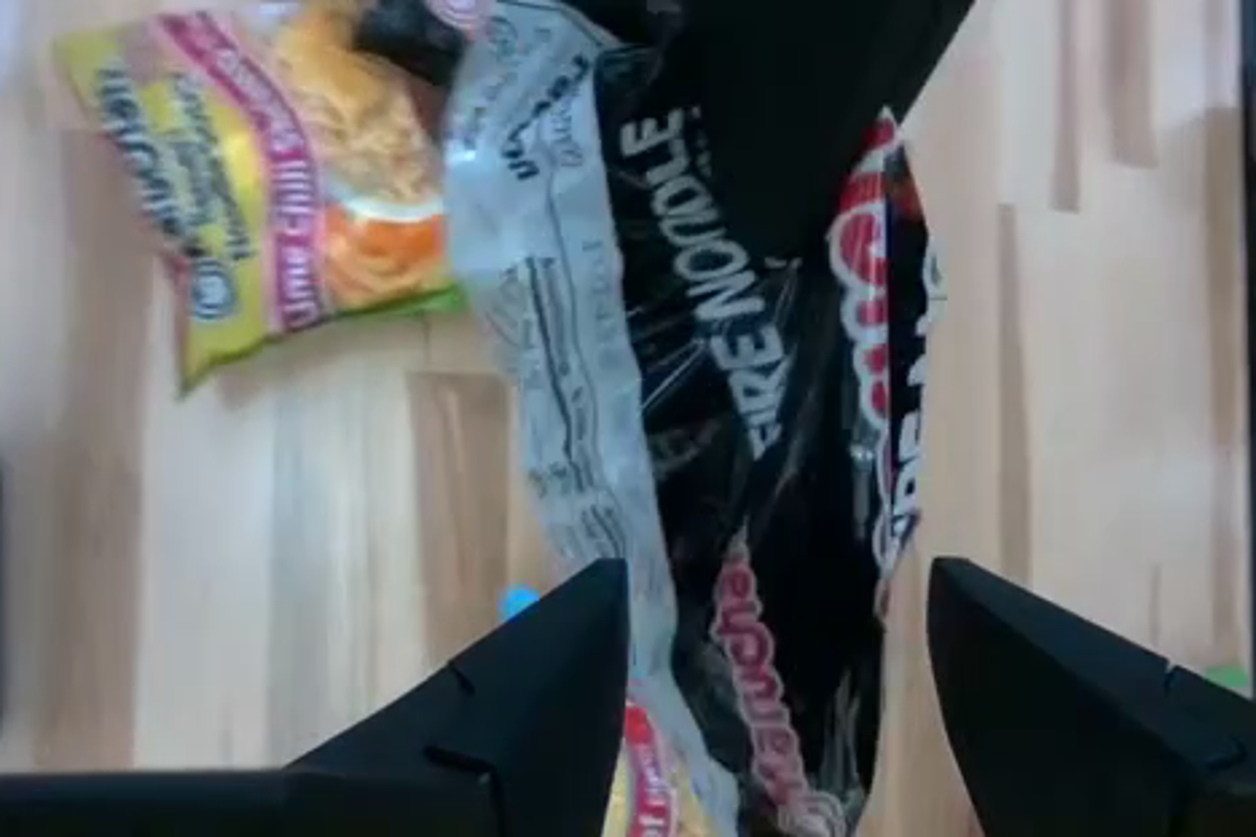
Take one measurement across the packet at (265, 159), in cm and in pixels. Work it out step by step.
Actual span ≈ 11.0 cm
Opposite edges: (219, 14), (317, 324)
Span in the image = √((317 − 219)² + (324 − 14)²) = 325 px
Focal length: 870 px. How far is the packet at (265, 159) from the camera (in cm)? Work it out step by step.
Depth = focal length × actual span ÷ span in the image = 870 × 11.0 ÷ 325 = 29.4 cm
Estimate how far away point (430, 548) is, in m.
0.338
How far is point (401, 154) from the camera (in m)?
0.301
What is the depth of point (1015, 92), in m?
0.412
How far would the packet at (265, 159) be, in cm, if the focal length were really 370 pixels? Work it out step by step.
Depth = focal length × actual span ÷ span in the image = 370 × 11.0 ÷ 325 = 12.5 cm
